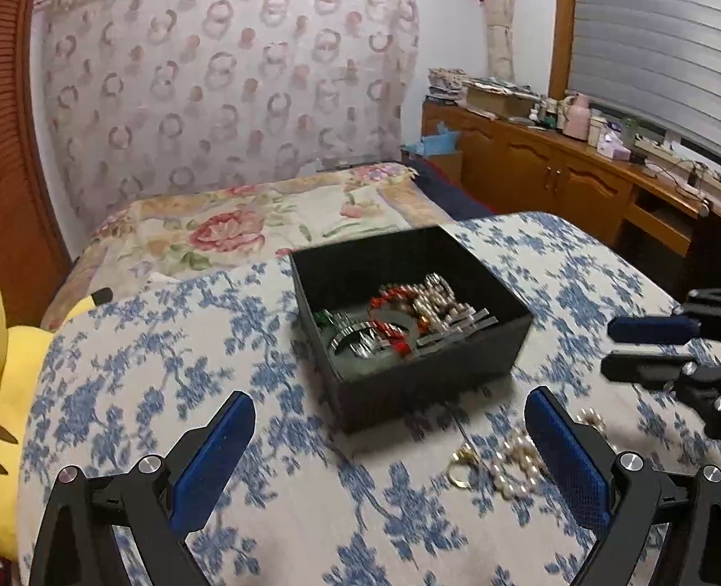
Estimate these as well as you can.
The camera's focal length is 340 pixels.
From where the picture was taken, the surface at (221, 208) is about 114 centimetres away.
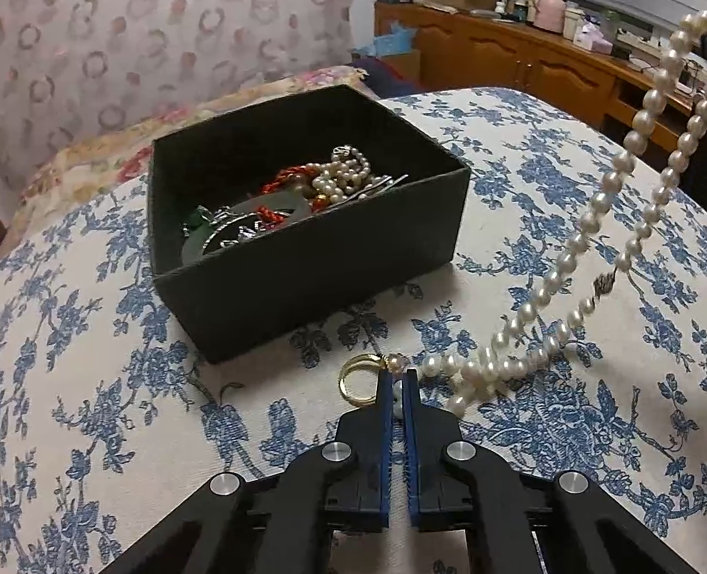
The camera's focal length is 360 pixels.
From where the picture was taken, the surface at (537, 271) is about 17 centimetres away.
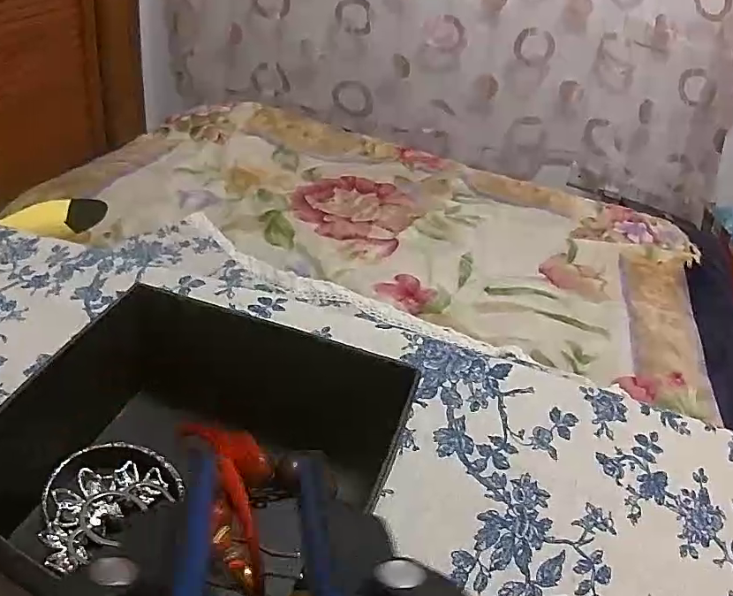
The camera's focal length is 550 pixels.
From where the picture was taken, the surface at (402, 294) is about 84 centimetres away.
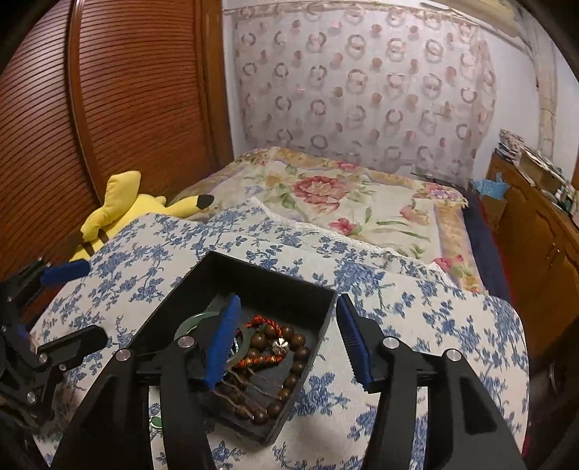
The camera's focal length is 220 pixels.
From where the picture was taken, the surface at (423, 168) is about 161 centimetres away.
